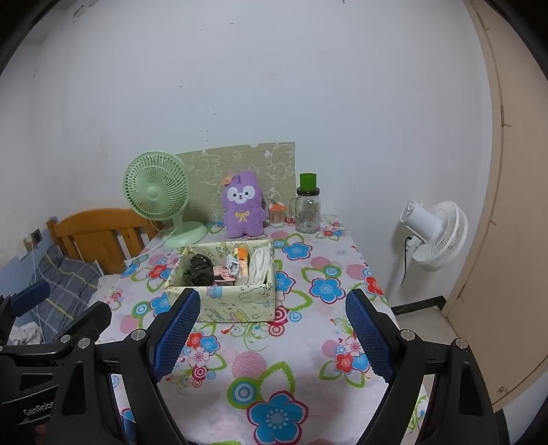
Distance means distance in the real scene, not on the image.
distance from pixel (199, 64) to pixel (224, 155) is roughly thirty-seven centimetres
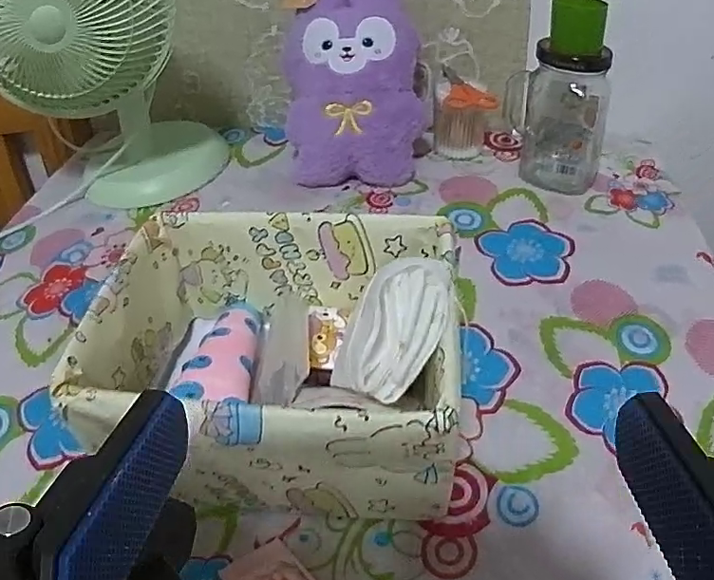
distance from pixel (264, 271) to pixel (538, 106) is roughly thirty-one centimetres
